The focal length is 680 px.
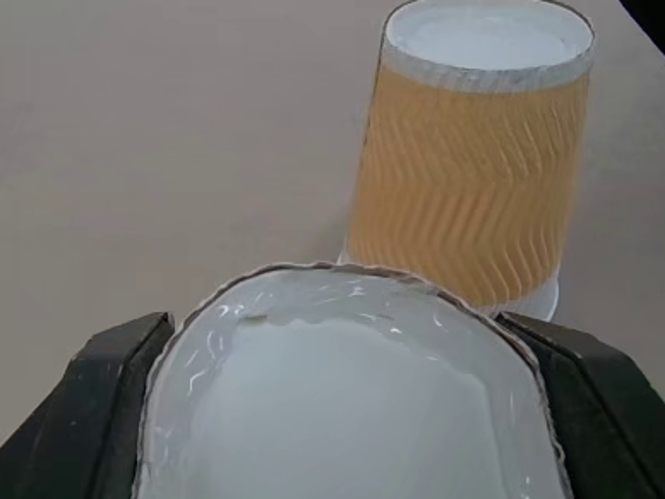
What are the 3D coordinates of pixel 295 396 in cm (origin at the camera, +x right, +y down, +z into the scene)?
(-0.4, 1.7, 7.5)

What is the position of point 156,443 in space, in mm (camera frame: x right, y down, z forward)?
(-18, 20, 68)

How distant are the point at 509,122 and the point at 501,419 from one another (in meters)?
0.10

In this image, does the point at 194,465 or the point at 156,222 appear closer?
the point at 194,465

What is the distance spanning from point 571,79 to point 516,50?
0.01 meters

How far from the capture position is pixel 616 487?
2.52 inches

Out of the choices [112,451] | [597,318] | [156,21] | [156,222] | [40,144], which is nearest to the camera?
[112,451]

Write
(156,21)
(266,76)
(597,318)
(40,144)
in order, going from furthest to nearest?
(156,21)
(266,76)
(40,144)
(597,318)

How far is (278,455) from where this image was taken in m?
0.07

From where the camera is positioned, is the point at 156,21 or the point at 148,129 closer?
the point at 148,129

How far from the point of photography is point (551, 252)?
190mm

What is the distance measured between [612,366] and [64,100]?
0.962 feet

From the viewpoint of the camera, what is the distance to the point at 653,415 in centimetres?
6.8

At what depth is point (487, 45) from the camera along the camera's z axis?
167 millimetres

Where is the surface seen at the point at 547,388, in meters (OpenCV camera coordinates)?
(0.025, 0.017, 0.082)

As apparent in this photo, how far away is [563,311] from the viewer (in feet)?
0.69

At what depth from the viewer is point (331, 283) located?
8.6 cm

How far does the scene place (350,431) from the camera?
72mm

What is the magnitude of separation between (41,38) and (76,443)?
357mm

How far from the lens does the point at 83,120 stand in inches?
11.61

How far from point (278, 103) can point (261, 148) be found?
0.04 m

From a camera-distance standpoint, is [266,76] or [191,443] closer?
[191,443]

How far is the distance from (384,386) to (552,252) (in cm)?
12.8
